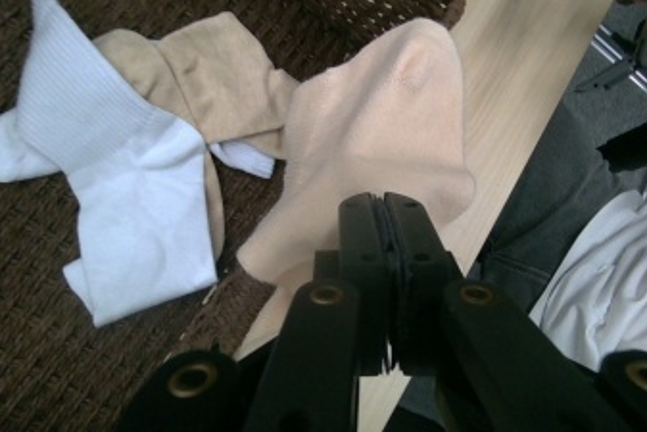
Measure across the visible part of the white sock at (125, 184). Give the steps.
True size: about 18.0 cm
Edges: (66, 14), (166, 298)
Size in the image = sqrt((166 - 66)^2 + (298 - 14)^2) = 301 px
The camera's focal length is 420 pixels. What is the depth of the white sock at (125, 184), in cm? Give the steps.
Distance from the camera = focal length * true size / size in the image = 420 * 18.0 / 301 = 25.1 cm
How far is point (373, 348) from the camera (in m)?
0.08
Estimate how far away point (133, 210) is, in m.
0.27
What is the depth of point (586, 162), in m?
0.47
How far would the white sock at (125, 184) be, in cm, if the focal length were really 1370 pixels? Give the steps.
Distance from the camera = focal length * true size / size in the image = 1370 * 18.0 / 301 = 81.9 cm
